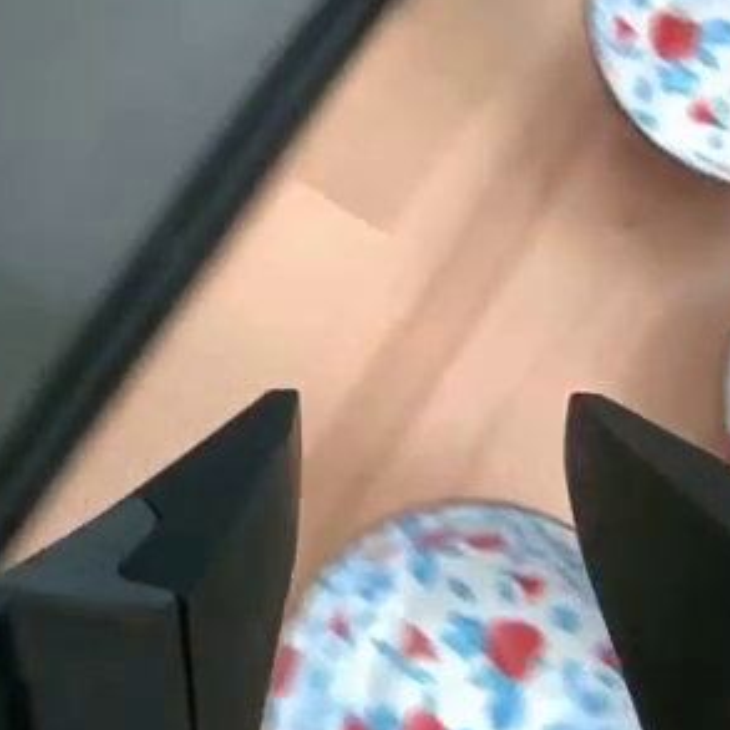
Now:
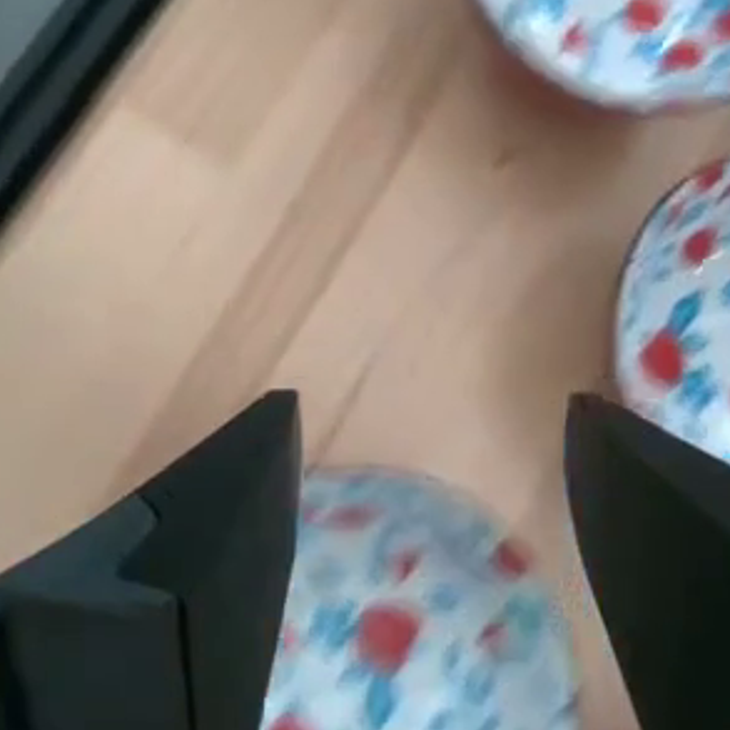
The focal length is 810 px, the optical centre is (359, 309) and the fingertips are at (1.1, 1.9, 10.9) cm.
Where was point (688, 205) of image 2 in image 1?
out of view
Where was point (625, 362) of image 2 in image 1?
out of view
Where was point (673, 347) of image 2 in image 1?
out of view
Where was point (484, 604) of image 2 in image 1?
[596, 625]
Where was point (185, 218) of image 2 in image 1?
[345, 276]
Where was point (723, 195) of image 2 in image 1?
out of view
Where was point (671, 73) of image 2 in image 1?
out of view
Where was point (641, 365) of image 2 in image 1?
out of view
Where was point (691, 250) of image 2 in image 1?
out of view
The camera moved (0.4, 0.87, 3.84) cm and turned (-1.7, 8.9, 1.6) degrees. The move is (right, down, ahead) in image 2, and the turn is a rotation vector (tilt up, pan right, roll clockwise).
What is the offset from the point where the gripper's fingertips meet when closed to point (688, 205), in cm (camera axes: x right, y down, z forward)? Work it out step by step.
In image 1: out of view, so can't triangulate
Depth by eye ≈ 25.0 cm
Right of the camera = (x - centre x) · depth / focal length = (688 - 359) · 25.0 / 810 = 10.2 cm
Down from the camera = (y - centre y) · depth / focal length = (205 - 309) · 25.0 / 810 = -3.2 cm
Offset = (right, down, depth) - fingertips = (10.2, -3.2, 25.0) - (1.1, 1.9, 10.9) = (9.1, -5.1, 14.1) cm
Is that point where the fingertips would close? no
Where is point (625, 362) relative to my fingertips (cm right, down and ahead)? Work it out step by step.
In image 1: out of view, so can't triangulate
Depth by eye ≈ 24.5 cm
Right of the camera = (x - centre x) · depth / focal length = (625 - 359) · 24.5 / 810 = 8.0 cm
Down from the camera = (y - centre y) · depth / focal length = (362 - 309) · 24.5 / 810 = 1.6 cm
Offset = (right, down, depth) - fingertips = (8.0, 1.6, 24.5) - (1.1, 1.9, 10.9) = (6.9, -0.3, 13.6) cm
Is that point where the fingertips would close? no
